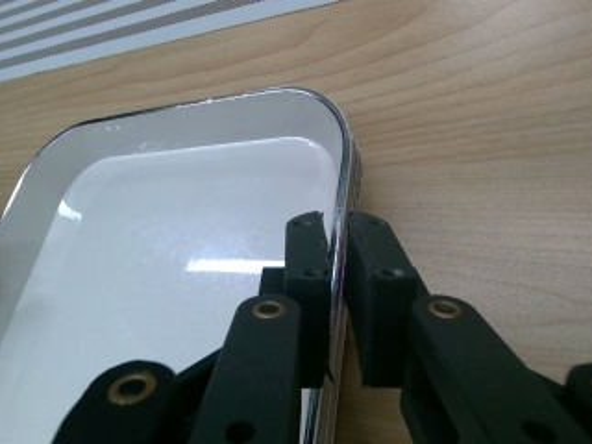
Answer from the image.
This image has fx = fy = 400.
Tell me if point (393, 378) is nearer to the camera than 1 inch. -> no
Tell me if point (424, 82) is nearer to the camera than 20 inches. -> yes
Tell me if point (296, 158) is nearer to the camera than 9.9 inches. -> yes
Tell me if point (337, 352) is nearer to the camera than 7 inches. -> yes
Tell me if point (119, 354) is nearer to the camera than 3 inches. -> no
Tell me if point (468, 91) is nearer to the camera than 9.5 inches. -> yes
